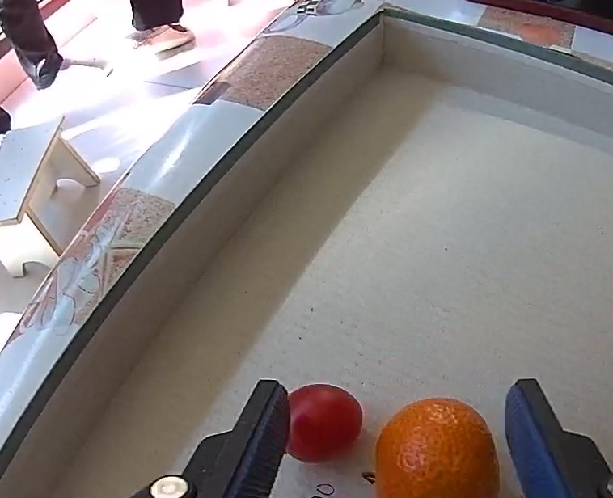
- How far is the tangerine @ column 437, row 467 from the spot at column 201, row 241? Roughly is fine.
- 12cm
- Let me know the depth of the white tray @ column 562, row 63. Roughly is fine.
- 20cm
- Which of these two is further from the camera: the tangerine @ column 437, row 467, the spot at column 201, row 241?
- the spot at column 201, row 241
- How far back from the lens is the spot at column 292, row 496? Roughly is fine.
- 14cm
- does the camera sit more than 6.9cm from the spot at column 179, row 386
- yes
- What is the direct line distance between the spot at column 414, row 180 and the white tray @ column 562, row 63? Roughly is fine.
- 9cm
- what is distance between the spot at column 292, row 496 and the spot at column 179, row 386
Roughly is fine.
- 5cm
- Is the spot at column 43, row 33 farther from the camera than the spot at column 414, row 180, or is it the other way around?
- the spot at column 43, row 33
